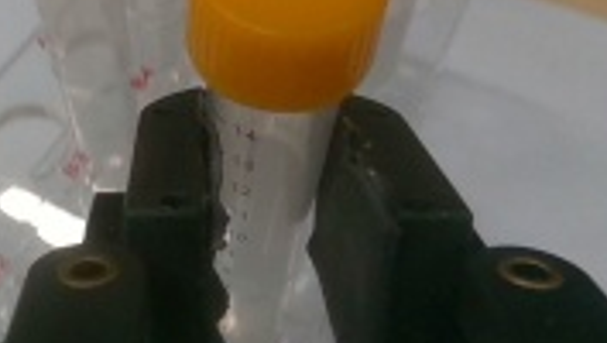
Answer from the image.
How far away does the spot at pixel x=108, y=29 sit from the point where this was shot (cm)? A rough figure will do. 13cm.
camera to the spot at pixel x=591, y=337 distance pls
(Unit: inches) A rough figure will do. Maybe 3in.
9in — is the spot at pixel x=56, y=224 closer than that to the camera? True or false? True
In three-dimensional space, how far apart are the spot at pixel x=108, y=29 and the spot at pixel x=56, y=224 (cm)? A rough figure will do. My estimate is 4cm.
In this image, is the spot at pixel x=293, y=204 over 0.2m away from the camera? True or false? False
